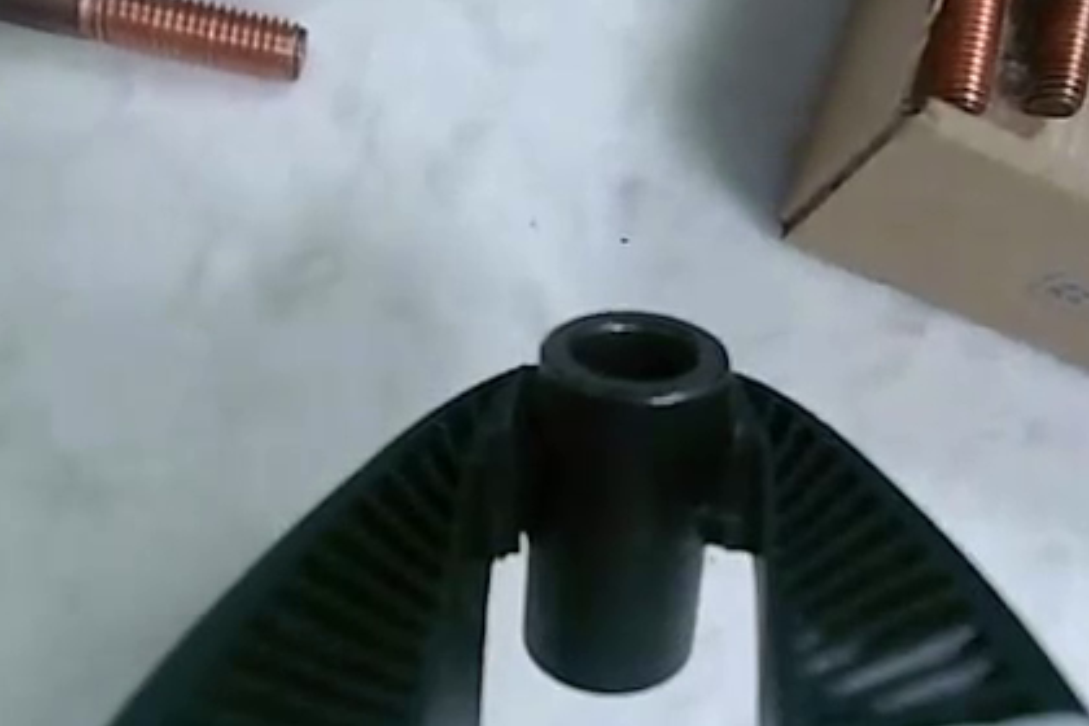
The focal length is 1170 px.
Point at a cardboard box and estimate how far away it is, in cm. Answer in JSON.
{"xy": [1087, 268], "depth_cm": 15.4}
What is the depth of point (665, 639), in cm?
12.9
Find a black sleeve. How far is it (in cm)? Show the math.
Position in the image: (620, 530)
Edges: (639, 312), (639, 690)
Size in pixels = 690 - 312 = 378 px
Real size ~ 4.2 cm
Distance = focal length * real size / size in pixels = 1170 * 4.2 / 378 = 13.0 cm
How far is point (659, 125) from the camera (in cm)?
19.1
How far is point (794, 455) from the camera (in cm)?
11.8
